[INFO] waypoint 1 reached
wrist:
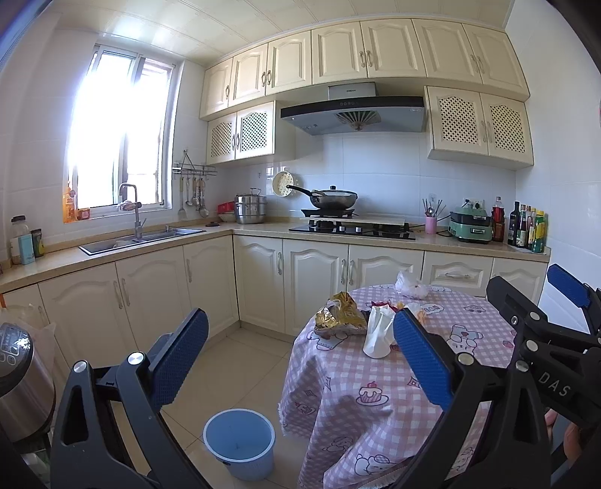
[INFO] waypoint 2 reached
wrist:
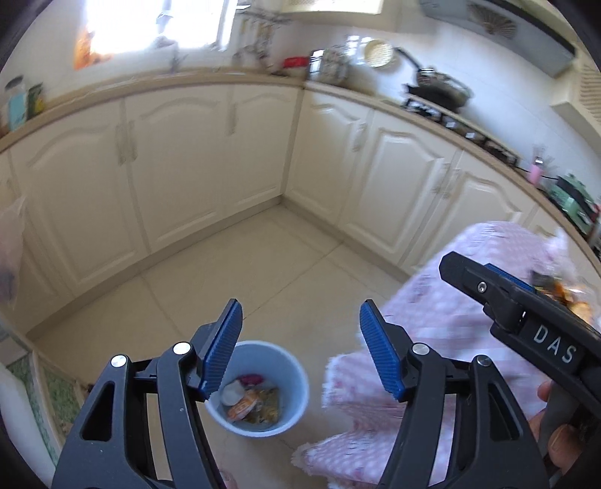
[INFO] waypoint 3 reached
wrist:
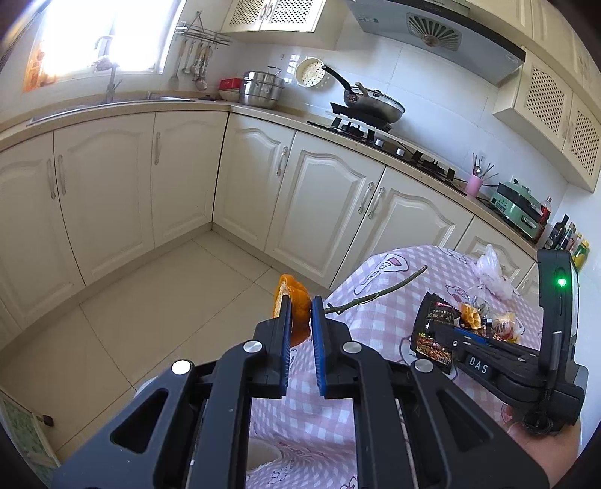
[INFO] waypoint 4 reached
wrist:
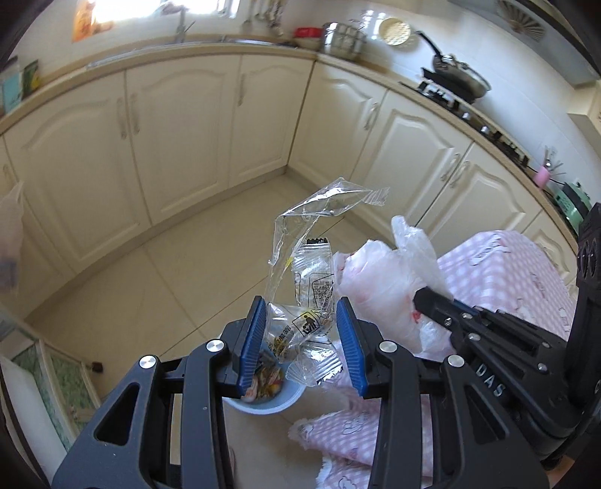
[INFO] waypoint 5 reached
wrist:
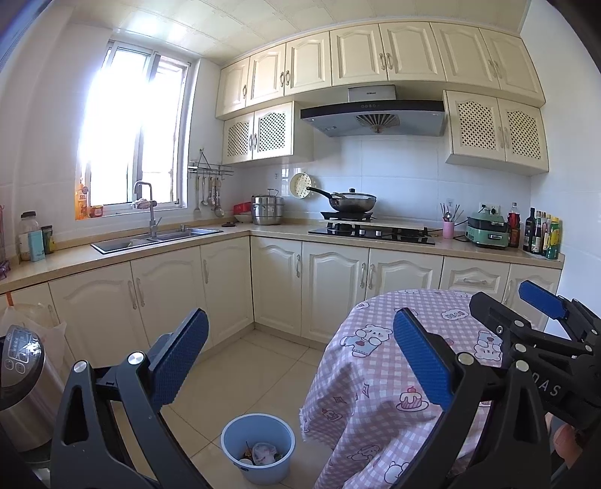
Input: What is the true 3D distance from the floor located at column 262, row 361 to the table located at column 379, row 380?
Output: 47.1 in
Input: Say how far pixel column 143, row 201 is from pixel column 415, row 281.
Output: 65.1 in
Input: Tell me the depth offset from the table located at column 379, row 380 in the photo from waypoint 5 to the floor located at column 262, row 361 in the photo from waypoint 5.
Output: 39.9 in
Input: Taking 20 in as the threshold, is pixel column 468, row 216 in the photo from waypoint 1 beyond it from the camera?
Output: Yes
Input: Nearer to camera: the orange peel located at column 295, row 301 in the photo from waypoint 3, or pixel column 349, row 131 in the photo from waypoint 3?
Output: The orange peel located at column 295, row 301 in the photo from waypoint 3
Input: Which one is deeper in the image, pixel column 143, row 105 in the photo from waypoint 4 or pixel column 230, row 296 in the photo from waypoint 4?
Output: Pixel column 230, row 296 in the photo from waypoint 4
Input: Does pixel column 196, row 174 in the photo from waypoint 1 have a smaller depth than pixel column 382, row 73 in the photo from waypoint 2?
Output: No
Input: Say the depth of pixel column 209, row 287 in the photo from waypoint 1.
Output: 55.1 in
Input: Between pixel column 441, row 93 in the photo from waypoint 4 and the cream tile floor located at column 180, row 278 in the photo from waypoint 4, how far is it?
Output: 57.0 in
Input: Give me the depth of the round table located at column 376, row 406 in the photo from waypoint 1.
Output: 10.6 in
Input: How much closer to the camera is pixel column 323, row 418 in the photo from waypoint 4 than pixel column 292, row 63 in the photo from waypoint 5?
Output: 33.9 in
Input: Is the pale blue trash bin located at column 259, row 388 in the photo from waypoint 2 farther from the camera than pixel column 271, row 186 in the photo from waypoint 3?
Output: No
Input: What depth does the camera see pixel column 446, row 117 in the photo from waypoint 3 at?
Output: 39.7 in
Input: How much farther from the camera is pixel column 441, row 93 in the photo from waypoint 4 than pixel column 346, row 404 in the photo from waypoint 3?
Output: 24.7 in
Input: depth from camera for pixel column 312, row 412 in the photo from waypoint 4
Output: 25.1 in
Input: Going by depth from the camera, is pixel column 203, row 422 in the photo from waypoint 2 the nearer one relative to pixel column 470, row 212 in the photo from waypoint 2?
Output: Yes
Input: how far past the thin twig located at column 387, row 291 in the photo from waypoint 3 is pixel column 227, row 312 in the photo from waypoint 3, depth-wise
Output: 28.3 in
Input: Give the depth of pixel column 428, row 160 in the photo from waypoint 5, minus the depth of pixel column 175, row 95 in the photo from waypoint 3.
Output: 12.7 in
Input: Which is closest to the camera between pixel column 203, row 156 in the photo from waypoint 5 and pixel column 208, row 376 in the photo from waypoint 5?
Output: Pixel column 208, row 376 in the photo from waypoint 5
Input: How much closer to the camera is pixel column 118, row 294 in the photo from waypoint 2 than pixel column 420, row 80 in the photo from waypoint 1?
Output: 9.8 in
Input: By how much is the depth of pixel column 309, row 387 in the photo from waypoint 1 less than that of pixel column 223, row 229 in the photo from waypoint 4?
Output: 23.8 in
